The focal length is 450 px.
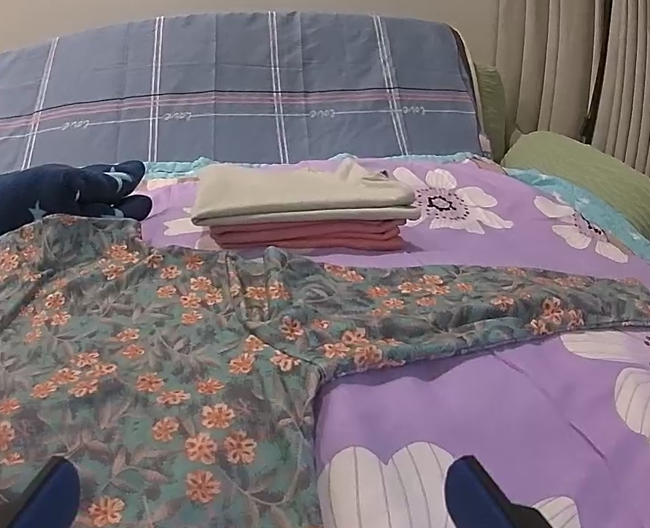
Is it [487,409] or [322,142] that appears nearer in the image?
[487,409]

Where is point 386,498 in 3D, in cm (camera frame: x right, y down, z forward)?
(3.3, 11.1, 19.5)

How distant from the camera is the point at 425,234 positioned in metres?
0.546

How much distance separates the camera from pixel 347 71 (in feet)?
3.790

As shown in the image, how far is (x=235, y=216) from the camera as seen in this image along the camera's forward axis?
0.419 metres

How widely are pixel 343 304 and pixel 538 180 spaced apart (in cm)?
75.0

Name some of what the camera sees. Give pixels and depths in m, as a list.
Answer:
- green pillow (596, 183): 0.896 m

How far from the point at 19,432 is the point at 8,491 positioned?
0.159 ft

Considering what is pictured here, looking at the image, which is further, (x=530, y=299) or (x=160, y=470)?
(x=530, y=299)

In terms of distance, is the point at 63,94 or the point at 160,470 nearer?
the point at 160,470

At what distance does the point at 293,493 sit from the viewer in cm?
19.8

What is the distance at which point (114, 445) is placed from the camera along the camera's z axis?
0.693 feet

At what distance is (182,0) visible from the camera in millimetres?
1137

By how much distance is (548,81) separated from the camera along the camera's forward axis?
49.26 inches

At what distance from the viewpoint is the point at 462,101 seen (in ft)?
3.925

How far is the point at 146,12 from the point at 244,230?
3.609 feet

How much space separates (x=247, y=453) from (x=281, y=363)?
0.068m

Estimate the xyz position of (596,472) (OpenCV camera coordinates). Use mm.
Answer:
(163, 111, 206)
